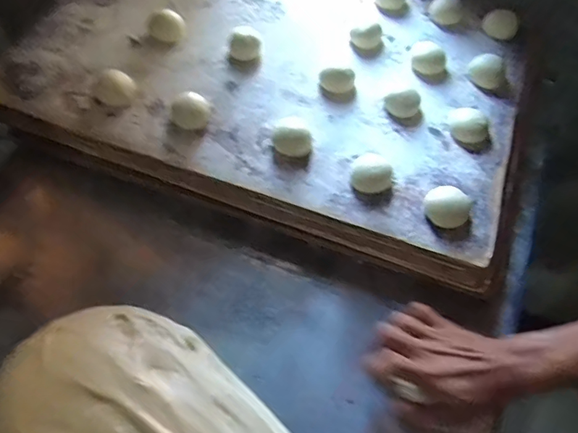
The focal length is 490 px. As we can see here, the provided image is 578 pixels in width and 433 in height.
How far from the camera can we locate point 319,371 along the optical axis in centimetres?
49.5

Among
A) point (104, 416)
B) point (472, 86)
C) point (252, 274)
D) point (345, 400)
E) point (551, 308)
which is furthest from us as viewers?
point (551, 308)

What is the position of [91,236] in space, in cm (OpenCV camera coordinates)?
(-23.7, 2.4, 59.9)

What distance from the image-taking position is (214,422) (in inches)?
17.45

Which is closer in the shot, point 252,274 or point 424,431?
point 424,431

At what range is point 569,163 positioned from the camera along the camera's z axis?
94.3 cm

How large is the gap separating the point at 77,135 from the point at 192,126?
13.4 cm

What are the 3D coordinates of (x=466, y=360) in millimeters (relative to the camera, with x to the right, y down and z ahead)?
(169, 137, 462)

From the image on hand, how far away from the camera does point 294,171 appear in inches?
21.45

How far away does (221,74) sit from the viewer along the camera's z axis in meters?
0.612

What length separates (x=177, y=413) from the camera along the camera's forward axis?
43.8 centimetres

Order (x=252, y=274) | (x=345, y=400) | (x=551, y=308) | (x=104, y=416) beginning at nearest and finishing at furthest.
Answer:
(x=104, y=416) → (x=345, y=400) → (x=252, y=274) → (x=551, y=308)

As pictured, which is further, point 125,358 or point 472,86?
point 472,86

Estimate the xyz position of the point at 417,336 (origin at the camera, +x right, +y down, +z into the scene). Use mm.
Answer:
(126, 117, 477)

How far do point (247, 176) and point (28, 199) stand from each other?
0.302 m

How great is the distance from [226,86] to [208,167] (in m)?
0.120

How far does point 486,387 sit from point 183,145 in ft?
1.311

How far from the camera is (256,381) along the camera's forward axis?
0.491 m

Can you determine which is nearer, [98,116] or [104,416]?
[104,416]

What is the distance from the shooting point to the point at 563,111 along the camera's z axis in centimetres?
85.3

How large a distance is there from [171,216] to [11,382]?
24.1 centimetres

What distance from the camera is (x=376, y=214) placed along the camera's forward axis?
51.7 cm

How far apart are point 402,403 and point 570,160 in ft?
2.307
